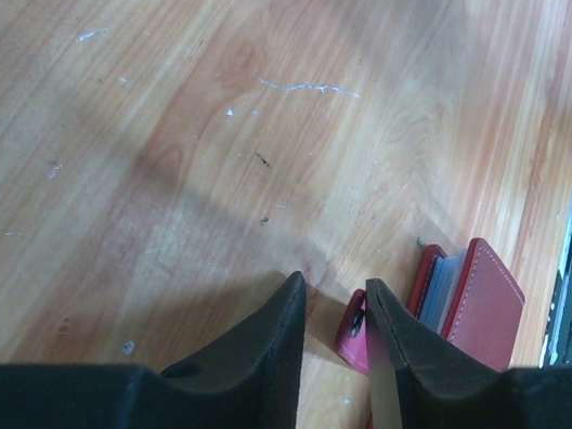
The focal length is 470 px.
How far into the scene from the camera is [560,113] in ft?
1.016

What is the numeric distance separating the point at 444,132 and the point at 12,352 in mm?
184

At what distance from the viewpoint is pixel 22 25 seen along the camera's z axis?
0.349 feet

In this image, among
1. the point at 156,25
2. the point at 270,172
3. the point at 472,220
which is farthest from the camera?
the point at 472,220

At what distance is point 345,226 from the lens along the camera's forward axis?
16.9 cm

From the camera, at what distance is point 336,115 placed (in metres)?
0.167

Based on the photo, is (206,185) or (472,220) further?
(472,220)

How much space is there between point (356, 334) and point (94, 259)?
93 millimetres

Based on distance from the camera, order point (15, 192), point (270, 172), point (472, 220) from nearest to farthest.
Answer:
point (15, 192)
point (270, 172)
point (472, 220)

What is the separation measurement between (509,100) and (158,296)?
0.227 metres

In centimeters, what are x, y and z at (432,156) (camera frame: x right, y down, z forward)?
(6.6, -2.6, 20.6)

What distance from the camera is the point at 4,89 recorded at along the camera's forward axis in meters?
0.104

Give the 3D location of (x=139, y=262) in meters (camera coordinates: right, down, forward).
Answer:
(-0.036, 0.012, 0.121)

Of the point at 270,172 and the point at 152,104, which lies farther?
the point at 270,172

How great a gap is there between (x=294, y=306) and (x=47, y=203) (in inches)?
2.37

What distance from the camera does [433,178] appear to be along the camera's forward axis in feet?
0.675

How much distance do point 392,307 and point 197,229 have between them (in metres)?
0.057

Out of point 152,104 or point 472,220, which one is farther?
point 472,220

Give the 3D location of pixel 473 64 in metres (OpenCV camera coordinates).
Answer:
(0.097, -0.077, 0.232)

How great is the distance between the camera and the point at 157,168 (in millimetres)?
125

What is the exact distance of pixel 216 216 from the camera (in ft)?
0.444

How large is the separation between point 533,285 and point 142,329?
0.805 ft

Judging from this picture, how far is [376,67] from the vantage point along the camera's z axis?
181 mm
